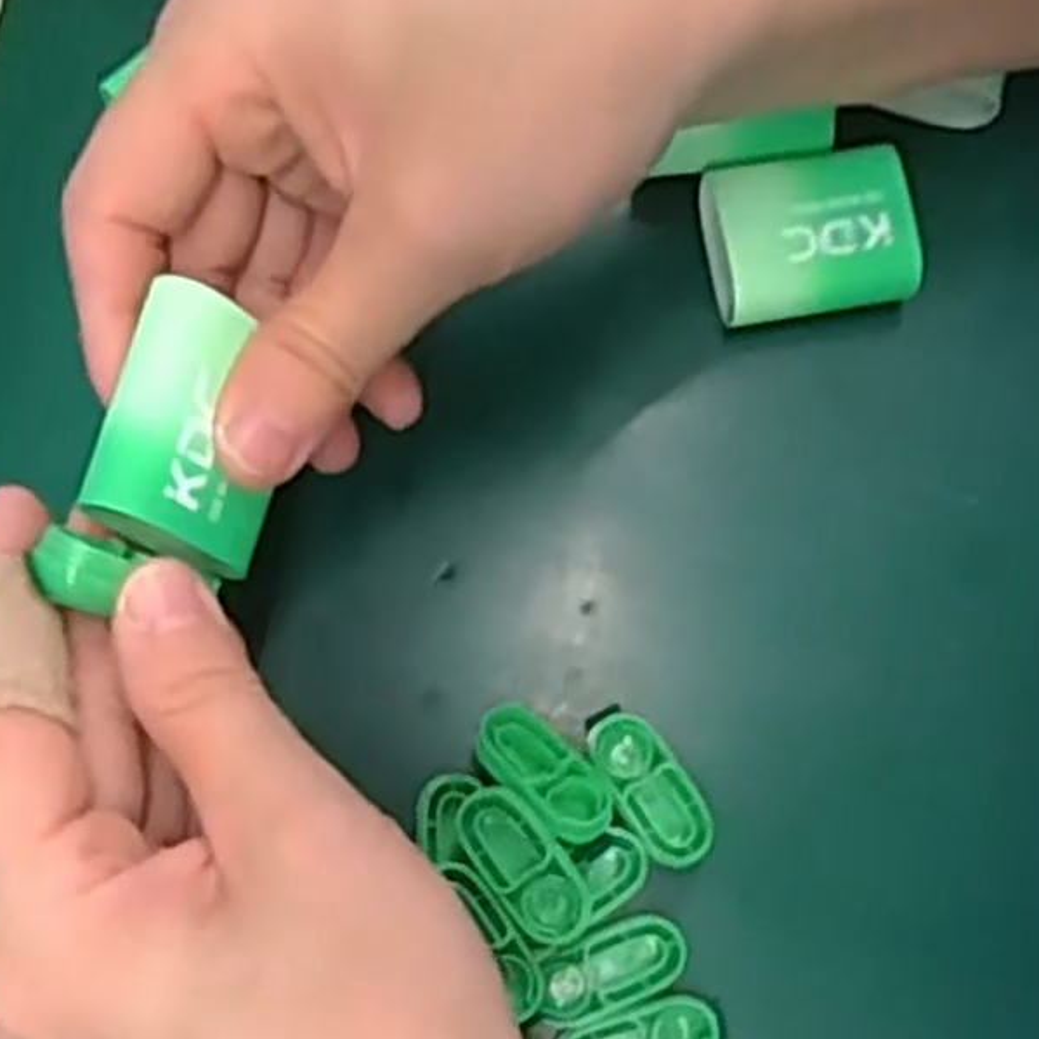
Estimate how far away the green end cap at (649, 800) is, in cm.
27.1
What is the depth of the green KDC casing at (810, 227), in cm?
29.0
